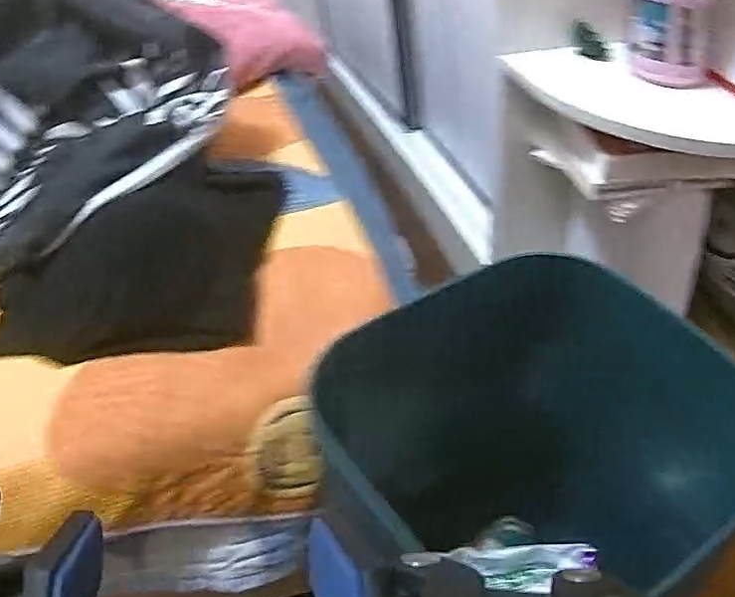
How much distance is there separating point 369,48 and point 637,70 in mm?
815

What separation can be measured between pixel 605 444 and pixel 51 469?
15.41 inches

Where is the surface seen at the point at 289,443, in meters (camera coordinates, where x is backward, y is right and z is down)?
(-0.489, -0.051, 0.096)

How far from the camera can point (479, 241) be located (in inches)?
44.06

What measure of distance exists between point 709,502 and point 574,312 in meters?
0.154

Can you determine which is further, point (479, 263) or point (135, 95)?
point (479, 263)

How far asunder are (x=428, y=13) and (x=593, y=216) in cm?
51.4

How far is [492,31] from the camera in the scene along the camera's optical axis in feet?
2.739

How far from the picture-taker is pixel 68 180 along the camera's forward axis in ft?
1.914

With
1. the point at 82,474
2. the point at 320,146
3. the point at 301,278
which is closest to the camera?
the point at 82,474

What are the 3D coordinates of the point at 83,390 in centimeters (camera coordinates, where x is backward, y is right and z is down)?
(-49.3, -19.9, 6.4)

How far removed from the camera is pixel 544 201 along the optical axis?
944 mm

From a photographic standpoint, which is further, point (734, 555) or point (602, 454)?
point (734, 555)

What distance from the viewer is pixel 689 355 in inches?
16.60

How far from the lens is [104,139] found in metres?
0.605

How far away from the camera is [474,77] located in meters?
1.076

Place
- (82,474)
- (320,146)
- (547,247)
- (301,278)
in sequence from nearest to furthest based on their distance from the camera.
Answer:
(82,474) → (301,278) → (320,146) → (547,247)

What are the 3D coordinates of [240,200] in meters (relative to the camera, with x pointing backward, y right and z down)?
(-0.610, -0.104, -0.082)

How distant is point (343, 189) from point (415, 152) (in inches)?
28.62

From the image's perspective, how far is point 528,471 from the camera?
0.574 meters

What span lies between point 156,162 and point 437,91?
776 millimetres

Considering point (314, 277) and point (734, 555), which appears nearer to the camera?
point (314, 277)

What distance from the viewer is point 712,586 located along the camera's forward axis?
75.0cm
